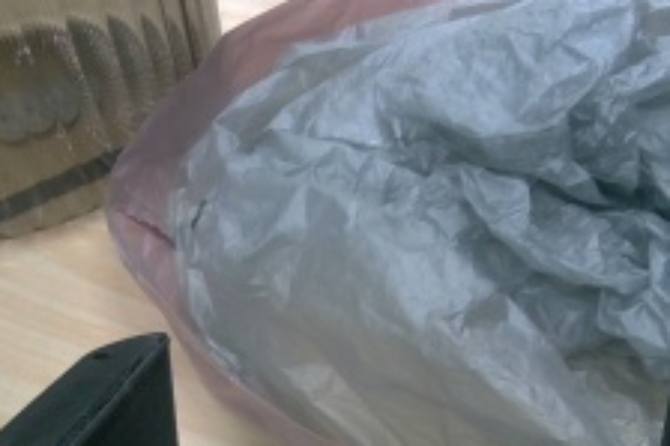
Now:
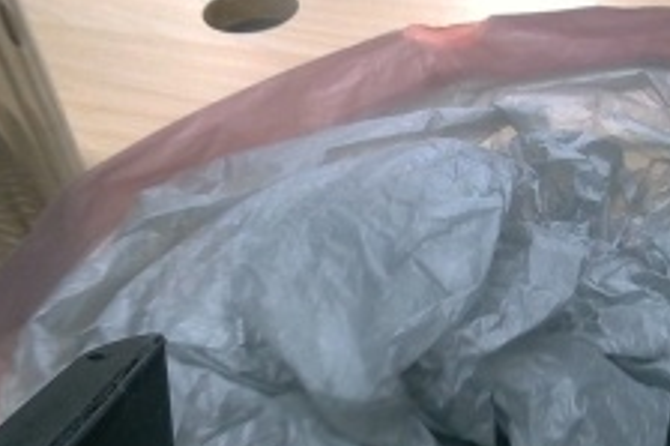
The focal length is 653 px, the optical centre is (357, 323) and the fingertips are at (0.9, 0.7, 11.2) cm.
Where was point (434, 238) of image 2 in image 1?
[578, 30]
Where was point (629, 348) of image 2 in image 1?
out of view
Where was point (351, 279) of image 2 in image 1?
[502, 73]
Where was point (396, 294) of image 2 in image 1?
[546, 74]
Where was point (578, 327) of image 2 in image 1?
out of view
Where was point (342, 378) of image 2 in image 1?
[508, 129]
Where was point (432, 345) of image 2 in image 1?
[587, 93]
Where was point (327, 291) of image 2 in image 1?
[480, 86]
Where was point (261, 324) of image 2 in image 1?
[424, 109]
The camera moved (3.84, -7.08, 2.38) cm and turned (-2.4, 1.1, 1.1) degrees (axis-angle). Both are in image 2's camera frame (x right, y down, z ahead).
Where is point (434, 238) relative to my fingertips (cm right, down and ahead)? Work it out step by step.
Match in image 1: (578, 30)
Lens distortion: small
Corrected for the turn = (578, 30) rotated by (2.4, -1.1, -1.1) degrees = (562, -6)
Shift in y = -6 - 238 = -244 px
Pixels from centre = -6 - 323 = -329 px
Depth = (focal length * move down - pixels from centre * move ahead) / shift = (653 * (-7.08) - (-329) * 2.38) / (-244) = (-4623.24 - (-783.02)) / (-244) = -3840.22 / (-244) = 15.7 cm
Right of the camera = (x - centre x) * depth / focal length = (434 - 357) * 15.7 / 653 = 1.9 cm
Down from the camera = (y - centre y) * depth / focal length = (238 - 323) * 15.7 / 653 = -2.0 cm
Offset = (right, down, depth) - fingertips = (1.9, -2.0, 15.7) - (0.9, 0.7, 11.2) = (1.0, -2.7, 4.5) cm
Between the fingers? no
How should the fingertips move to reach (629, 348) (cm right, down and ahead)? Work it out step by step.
Match in image 1: out of view, so can't triangulate
Estimated depth ≈ 15.5 cm
Right of the camera = (x - centre x) * depth / focal length = (629 - 357) * 15.5 / 653 = 6.5 cm
Down from the camera = (y - centre y) * depth / focal length = (348 - 323) * 15.5 / 653 = 0.6 cm
Offset = (right, down, depth) - fingertips = (6.5, 0.6, 15.5) - (0.9, 0.7, 11.2) = (5.6, -0.1, 4.3) cm
Between the fingers? no
